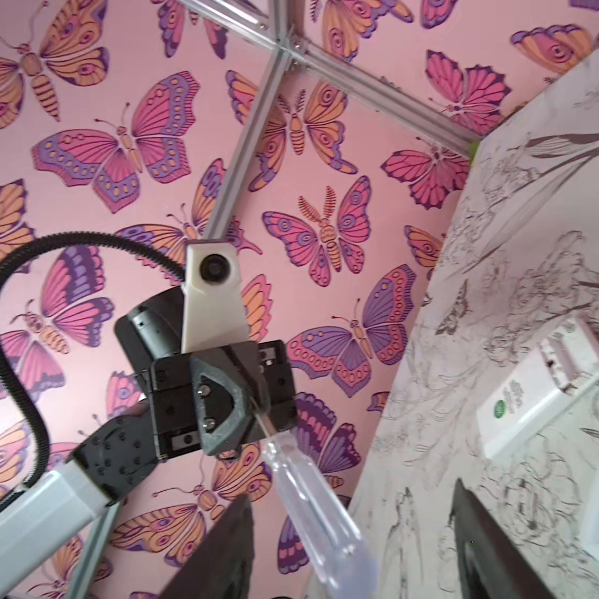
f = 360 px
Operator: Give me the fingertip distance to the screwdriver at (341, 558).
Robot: 2.6 centimetres.
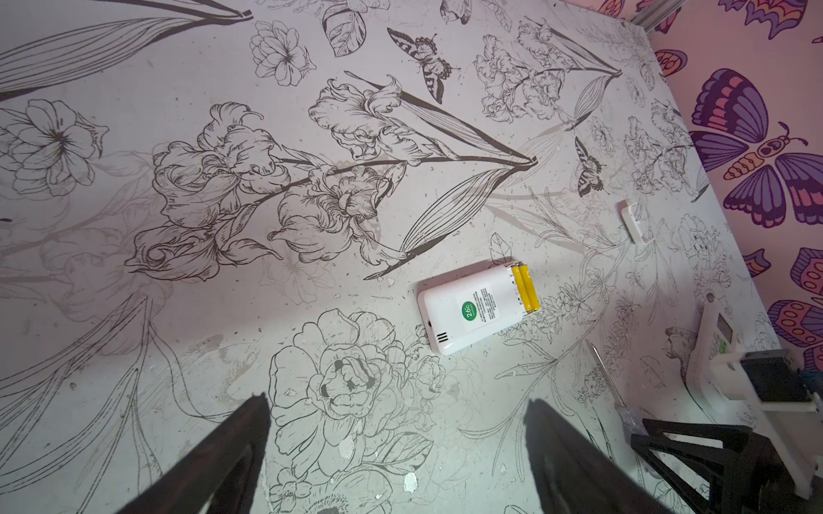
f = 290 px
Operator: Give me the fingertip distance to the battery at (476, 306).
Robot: 18.0 centimetres.
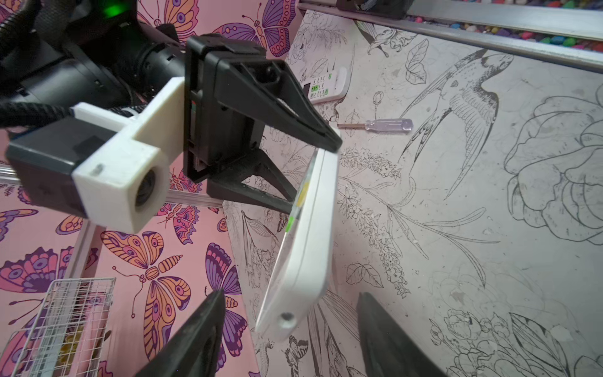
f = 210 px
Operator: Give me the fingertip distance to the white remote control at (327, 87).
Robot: 43.5 centimetres.
